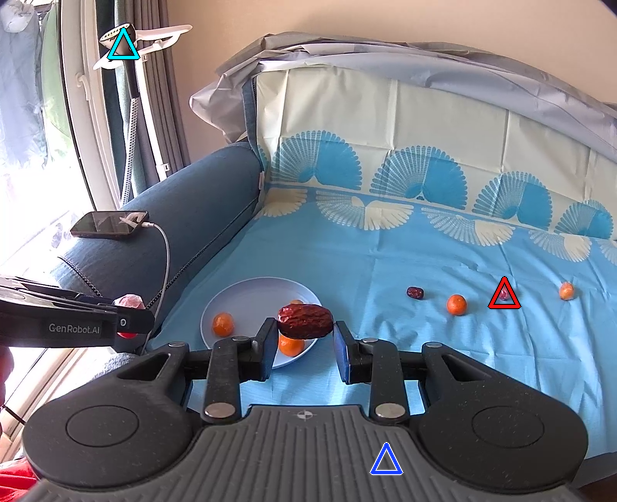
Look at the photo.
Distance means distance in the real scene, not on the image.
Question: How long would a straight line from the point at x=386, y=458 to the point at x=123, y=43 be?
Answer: about 1.050 metres

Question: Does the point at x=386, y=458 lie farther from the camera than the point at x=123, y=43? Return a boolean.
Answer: false

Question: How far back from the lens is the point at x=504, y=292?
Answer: about 0.467 metres

